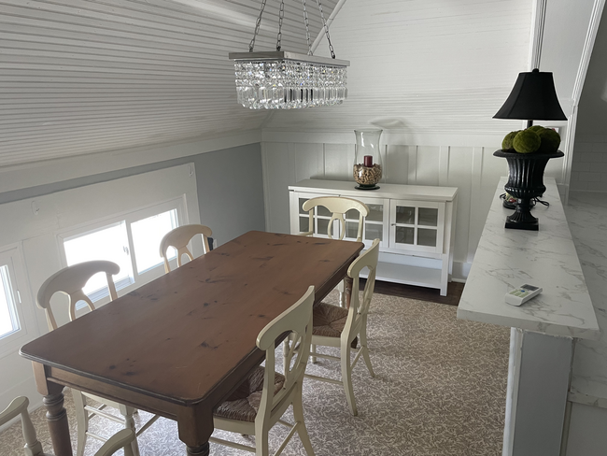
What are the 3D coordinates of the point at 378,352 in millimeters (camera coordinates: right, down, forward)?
(472, 783, 2969)

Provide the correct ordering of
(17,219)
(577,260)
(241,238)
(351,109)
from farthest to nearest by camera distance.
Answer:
(351,109) > (241,238) > (17,219) > (577,260)

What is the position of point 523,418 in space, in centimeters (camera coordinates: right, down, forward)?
(56, 48, 120)

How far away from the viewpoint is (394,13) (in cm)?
271

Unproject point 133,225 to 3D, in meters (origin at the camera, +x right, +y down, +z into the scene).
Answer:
(-1.18, -0.02, 3.27)

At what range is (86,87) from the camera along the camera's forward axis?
2143mm

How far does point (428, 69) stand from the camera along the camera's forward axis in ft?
10.1

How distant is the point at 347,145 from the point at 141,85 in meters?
2.12

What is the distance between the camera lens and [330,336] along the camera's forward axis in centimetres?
239

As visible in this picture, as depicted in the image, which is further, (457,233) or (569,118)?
(457,233)

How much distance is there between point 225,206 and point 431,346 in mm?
2063

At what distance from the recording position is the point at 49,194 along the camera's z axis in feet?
8.44

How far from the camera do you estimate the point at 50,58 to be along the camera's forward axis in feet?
5.92

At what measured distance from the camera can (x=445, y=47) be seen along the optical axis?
2.88 meters

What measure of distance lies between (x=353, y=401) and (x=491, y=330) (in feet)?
4.17

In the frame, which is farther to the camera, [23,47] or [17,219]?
[17,219]

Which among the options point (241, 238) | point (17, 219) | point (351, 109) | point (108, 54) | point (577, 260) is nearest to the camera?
point (577, 260)

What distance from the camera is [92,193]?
2.82 m

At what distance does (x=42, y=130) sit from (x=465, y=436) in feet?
8.15

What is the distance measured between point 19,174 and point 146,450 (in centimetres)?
151

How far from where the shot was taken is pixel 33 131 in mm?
2227

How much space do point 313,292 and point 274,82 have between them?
0.83 m
